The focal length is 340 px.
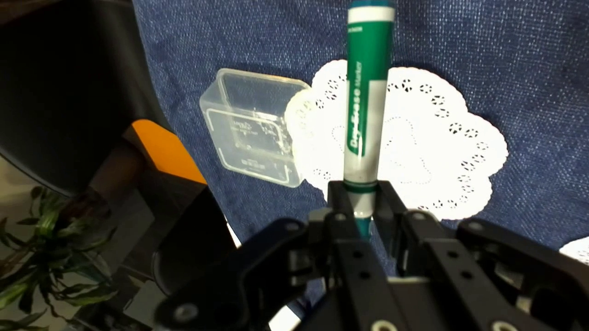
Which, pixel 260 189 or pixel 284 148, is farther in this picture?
pixel 260 189

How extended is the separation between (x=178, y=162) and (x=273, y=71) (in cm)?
185.8

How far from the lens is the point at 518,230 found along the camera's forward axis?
378 mm

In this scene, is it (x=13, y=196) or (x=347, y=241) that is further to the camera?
(x=13, y=196)

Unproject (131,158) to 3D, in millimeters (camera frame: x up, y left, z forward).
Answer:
(49, 1037, 2125)

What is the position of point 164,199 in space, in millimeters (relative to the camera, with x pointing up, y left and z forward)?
(-250, 995, 2550)

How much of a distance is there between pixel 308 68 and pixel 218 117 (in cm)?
14.1

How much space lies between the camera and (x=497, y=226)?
0.121 metres

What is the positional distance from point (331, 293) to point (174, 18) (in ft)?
1.242

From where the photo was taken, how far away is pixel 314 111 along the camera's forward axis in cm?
38.2

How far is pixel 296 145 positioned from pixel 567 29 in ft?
0.897

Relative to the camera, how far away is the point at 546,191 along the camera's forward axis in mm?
332

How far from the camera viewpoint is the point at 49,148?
0.781m

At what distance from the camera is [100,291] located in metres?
1.748

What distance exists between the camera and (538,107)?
28.2 cm

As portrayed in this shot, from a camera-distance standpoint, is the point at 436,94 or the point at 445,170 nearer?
the point at 436,94

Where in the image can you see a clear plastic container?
[248, 138]

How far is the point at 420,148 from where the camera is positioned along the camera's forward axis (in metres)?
0.357
